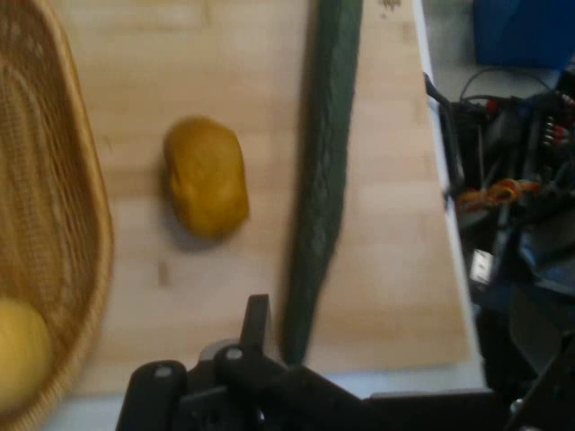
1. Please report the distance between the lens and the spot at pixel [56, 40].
366 mm
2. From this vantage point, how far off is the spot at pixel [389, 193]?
441 mm
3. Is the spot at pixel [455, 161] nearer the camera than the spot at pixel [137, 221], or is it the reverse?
the spot at pixel [137, 221]
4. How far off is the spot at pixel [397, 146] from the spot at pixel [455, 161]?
67 mm
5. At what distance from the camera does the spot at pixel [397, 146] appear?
452 mm
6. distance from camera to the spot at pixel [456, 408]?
107 mm
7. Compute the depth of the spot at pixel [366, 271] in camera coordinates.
423 mm
